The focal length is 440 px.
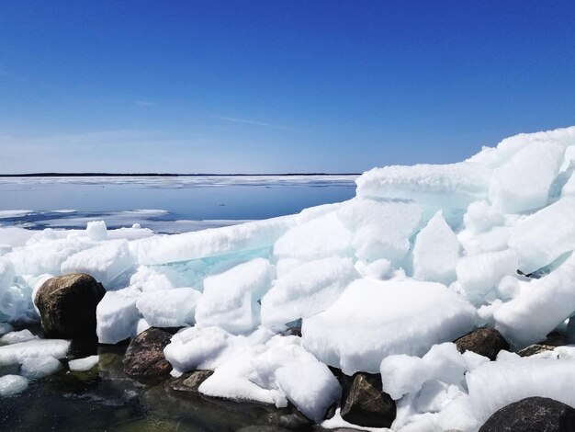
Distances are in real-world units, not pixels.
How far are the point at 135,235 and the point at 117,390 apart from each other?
6926 mm

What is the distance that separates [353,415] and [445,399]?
0.71 m

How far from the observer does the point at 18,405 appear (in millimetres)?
3936

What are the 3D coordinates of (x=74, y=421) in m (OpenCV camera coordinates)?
(-1.80, 1.73, 3.68)

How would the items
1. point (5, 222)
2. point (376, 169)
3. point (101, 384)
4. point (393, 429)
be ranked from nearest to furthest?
point (393, 429), point (101, 384), point (376, 169), point (5, 222)

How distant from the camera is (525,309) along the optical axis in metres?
3.50

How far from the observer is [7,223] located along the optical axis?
1378 centimetres

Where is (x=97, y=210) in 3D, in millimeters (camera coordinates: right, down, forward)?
(-8292, -221, 19016)

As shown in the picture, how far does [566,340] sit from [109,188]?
38.1 meters

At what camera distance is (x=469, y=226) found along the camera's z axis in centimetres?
498

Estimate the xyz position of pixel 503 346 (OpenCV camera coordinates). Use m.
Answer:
(1.79, 1.08, 3.60)

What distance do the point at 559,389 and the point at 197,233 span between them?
4098mm

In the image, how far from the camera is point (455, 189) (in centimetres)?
514

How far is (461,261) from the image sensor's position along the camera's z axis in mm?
4238

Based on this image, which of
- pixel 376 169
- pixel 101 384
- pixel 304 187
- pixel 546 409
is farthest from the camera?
pixel 304 187

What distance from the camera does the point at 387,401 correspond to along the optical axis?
334cm

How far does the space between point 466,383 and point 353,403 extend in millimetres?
859

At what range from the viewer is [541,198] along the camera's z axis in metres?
4.83

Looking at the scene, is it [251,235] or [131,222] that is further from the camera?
[131,222]

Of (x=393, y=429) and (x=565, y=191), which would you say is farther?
(x=565, y=191)

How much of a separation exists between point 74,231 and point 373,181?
26.7 ft

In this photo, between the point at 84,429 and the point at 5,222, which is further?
the point at 5,222

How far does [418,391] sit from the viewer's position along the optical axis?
3246mm
